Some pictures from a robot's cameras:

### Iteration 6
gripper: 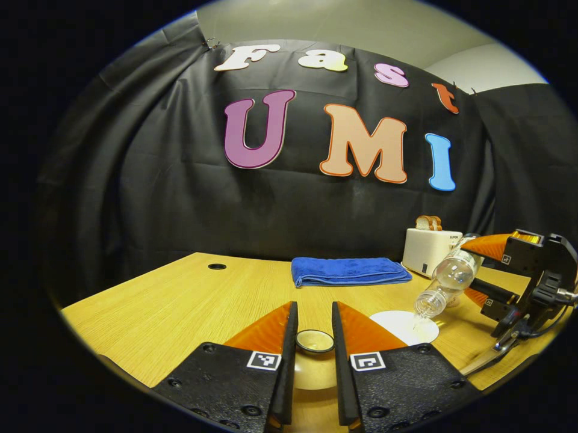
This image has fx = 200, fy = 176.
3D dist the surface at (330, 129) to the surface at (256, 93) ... 33.5 cm.

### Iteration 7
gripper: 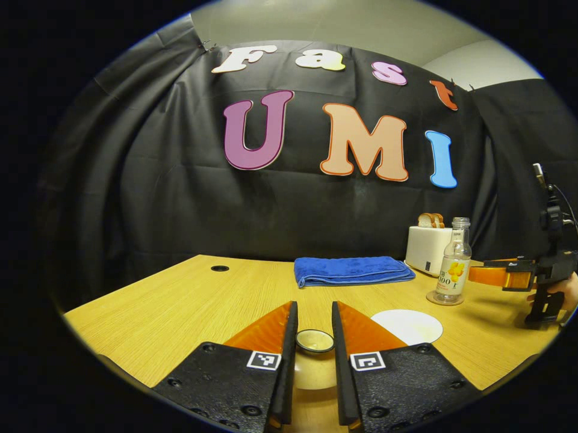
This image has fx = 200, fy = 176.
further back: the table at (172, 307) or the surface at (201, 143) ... The surface at (201, 143).
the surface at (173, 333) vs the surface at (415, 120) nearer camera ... The surface at (173, 333).
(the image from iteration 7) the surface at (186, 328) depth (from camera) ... 20.0 cm.
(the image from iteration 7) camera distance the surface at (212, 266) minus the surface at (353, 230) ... -9.1 cm.
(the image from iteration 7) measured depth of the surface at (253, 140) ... 58.8 cm.
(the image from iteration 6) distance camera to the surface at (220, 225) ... 63.9 cm.
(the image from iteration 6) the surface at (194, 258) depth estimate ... 56.7 cm.
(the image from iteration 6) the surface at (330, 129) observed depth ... 59.6 cm.
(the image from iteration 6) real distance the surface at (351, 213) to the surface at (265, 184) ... 30.8 cm.
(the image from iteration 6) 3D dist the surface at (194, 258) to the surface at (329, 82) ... 90.8 cm.
